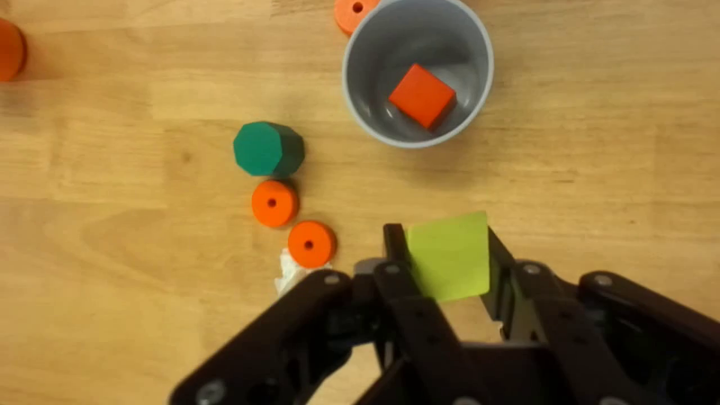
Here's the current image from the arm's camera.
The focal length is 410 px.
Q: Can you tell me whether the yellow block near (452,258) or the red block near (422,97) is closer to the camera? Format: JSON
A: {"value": "yellow block"}
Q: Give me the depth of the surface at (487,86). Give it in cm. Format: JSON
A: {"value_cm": 22.6}
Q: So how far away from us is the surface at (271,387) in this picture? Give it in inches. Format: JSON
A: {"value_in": 3.3}
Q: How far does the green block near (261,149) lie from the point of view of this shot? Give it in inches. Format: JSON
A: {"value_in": 11.2}
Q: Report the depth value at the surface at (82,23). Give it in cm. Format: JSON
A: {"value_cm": 36.2}
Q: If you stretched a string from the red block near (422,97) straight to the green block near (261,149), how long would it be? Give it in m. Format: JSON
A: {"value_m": 0.114}
